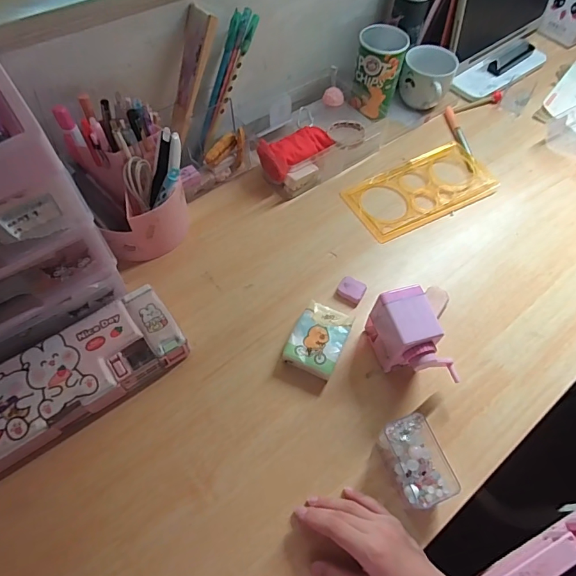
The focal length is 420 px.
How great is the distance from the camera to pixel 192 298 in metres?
0.482

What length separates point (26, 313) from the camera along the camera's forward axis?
1.280 feet

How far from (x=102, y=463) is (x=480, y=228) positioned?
522 millimetres

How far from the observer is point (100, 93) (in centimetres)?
46.7

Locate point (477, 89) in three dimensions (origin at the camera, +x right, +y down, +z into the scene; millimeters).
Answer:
(322, -337, 707)

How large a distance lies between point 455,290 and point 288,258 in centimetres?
20.5

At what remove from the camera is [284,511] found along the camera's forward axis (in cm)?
37.4

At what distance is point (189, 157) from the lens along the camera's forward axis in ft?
1.943

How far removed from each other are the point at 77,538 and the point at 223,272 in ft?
0.965

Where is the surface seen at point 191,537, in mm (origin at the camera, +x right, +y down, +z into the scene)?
(-84, 216, 360)

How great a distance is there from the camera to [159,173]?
0.461 metres

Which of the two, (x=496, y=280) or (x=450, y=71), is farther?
(x=450, y=71)

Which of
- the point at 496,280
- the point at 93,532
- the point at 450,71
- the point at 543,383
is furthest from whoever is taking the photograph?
the point at 450,71

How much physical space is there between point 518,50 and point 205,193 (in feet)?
2.089

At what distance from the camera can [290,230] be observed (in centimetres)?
53.9

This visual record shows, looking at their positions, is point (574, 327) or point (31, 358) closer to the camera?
point (31, 358)

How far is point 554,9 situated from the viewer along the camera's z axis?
789 millimetres

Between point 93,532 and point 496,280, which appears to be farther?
point 496,280

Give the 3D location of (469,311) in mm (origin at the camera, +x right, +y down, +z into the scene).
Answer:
(212, 27, 487)

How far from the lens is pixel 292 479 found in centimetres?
38.7

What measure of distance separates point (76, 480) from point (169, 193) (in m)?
0.299

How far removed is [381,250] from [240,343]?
21.4 centimetres

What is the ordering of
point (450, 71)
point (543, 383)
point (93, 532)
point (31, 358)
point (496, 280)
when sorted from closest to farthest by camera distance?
point (93, 532) < point (31, 358) < point (543, 383) < point (496, 280) < point (450, 71)
